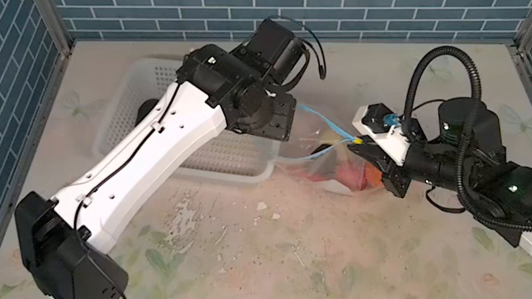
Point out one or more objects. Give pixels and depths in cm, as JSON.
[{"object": "pink toy fruit", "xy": [354, 172], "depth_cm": 79.1}]
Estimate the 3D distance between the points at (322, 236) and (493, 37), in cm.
73.7
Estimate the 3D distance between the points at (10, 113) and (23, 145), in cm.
9.5
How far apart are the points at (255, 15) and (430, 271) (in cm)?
69.9
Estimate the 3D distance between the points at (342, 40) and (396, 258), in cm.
57.4
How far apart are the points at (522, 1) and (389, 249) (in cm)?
70.3
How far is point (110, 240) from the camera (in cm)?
45.7
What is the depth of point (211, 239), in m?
0.909
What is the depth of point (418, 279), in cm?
86.1
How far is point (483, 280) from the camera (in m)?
0.865
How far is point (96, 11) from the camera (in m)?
1.199
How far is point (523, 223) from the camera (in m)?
0.524
